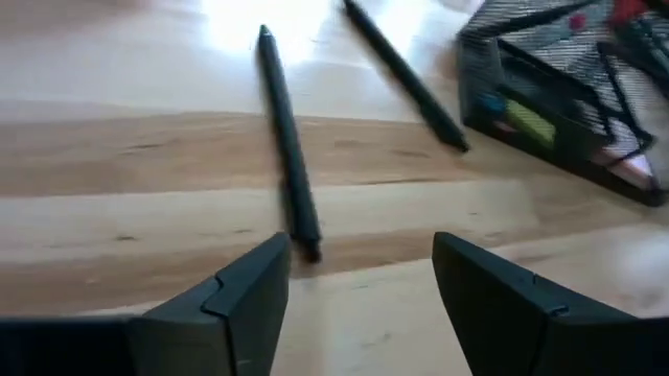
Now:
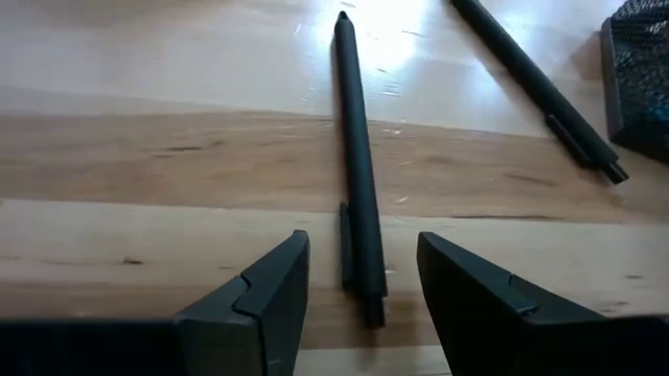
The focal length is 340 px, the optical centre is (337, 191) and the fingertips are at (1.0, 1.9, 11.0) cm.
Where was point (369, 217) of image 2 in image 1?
[302, 190]
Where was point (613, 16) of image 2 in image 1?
[462, 30]
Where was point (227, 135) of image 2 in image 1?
[180, 133]
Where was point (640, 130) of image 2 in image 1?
[478, 115]
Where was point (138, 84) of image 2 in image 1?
[99, 89]
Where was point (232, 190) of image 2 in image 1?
[193, 177]
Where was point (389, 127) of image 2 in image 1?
[309, 121]
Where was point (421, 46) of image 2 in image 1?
[326, 52]
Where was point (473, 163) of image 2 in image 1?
[370, 144]
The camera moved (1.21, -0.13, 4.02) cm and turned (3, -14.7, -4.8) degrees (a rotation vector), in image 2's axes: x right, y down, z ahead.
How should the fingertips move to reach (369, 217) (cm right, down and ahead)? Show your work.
In image 1: (302, 190)
Lens distortion: small
With the camera's turn undone = (302, 190) rotated by (-3, 14.7, 4.8) degrees = (389, 209)
Shift in x = 389 − 369 = 20 px
Pixels from centre = 389 − 337 = 52 px
Depth = (focal length × move right − pixels from centre × move ahead) / shift = (340 × 1.21 − 52 × 4.02) / 20 = (411.4 − 209.04) / 20 = 202.36 / 20 = 10.1 cm
Right of the camera = (x − centre x) × depth / focal length = (369 − 337) × 10.1 / 340 = 1.0 cm
Down from the camera = (y − centre y) × depth / focal length = (217 − 191) × 10.1 / 340 = 0.8 cm
Offset = (right, down, depth) − fingertips = (1.0, 0.8, 10.1) − (1.0, 1.9, 11.0) = (0.0, -1.1, -0.9) cm
Would closing now pinch that exact spot? maybe
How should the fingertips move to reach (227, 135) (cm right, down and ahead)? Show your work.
In image 1: (180, 133)
Lens distortion: small
With the camera's turn undone = (180, 133) rotated by (-3, 14.7, 4.8) degrees = (281, 147)
Shift in x = 281 − 227 = 54 px
Pixels from centre = 281 − 337 = -56 px
Depth = (focal length × move right − pixels from centre × move ahead) / shift = (340 × 1.21 − (-56) × 4.02) / 54 = (411.4 − (-225.12)) / 54 = 636.52 / 54 = 11.8 cm
Right of the camera = (x − centre x) × depth / focal length = (227 − 337) × 11.8 / 340 = -3.8 cm
Down from the camera = (y − centre y) × depth / focal length = (135 − 191) × 11.8 / 340 = -1.9 cm
Offset = (right, down, depth) − fingertips = (-3.8, -1.9, 11.8) − (1.0, 1.9, 11.0) = (-4.8, -3.8, 0.8) cm
Would closing now pinch that exact spot? no
